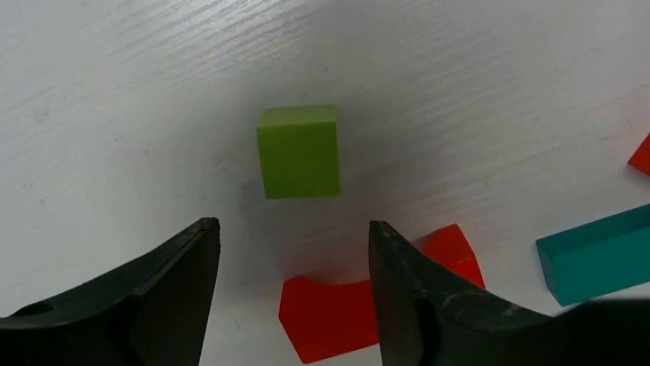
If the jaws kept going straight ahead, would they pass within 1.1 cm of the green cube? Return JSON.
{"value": false}
